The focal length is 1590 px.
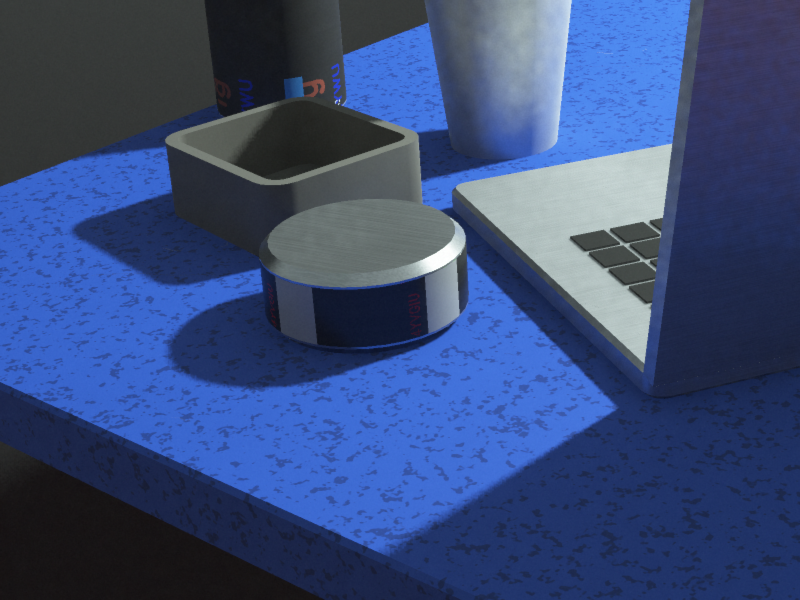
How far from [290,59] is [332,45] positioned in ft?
0.10

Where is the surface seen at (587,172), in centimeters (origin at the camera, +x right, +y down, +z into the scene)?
(9.0, -6.1, 75.8)

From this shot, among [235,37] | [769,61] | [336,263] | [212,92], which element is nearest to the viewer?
[769,61]

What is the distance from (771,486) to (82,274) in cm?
33.8

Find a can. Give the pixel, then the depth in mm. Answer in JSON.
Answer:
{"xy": [364, 275], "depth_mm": 613}

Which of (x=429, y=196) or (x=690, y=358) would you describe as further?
(x=429, y=196)

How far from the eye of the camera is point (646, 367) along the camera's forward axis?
57.4 cm

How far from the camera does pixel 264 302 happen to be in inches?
25.65

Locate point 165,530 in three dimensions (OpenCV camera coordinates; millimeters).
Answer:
(-206, 203, 1394)

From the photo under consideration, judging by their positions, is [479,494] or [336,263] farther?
[336,263]

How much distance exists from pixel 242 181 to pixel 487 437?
207 mm

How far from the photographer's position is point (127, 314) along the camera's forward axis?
0.68 m

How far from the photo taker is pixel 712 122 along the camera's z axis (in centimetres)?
50.9

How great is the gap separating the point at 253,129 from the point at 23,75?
431 mm

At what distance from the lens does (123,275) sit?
71.4 cm

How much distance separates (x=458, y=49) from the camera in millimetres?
791

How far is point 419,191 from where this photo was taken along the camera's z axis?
752 millimetres

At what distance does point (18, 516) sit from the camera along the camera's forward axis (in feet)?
4.14
